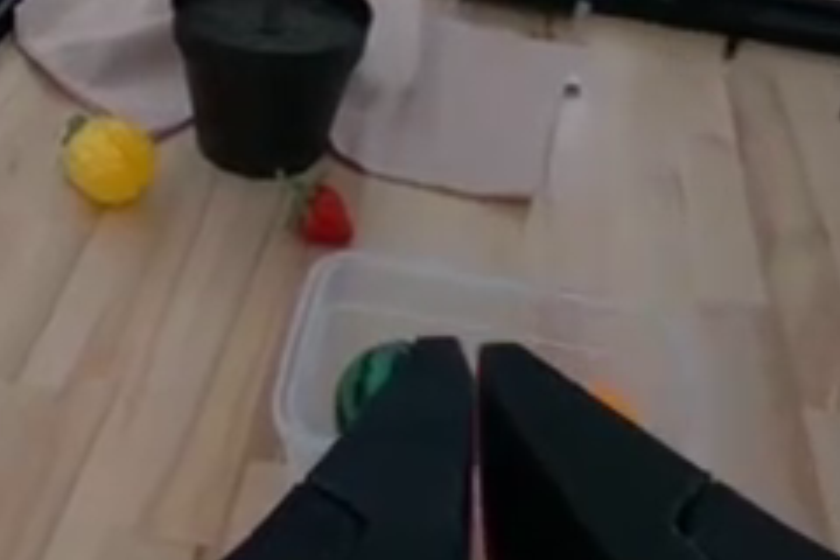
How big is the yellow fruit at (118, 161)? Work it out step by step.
Physical size: about 4.9 cm
Opposite edges: (64, 161), (152, 161)
Size in the image = 152 - 64 = 88 px
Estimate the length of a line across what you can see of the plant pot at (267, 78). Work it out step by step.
Physical size: about 9.8 cm
Opposite edges: (187, 70), (355, 70)
Size in the image = 355 - 187 = 168 px
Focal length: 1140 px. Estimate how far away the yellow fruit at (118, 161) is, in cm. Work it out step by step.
Distance from the camera = focal length * physical size / size in the image = 1140 * 4.9 / 88 = 63.5 cm
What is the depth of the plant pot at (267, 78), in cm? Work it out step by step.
Distance from the camera = focal length * physical size / size in the image = 1140 * 9.8 / 168 = 66.5 cm
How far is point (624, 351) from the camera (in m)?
0.524
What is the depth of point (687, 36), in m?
0.939
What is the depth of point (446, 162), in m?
0.736
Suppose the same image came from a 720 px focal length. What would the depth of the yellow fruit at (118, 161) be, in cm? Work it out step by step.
Distance from the camera = focal length * physical size / size in the image = 720 * 4.9 / 88 = 40.1 cm
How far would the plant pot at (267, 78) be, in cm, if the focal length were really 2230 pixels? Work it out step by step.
Distance from the camera = focal length * physical size / size in the image = 2230 * 9.8 / 168 = 130.1 cm
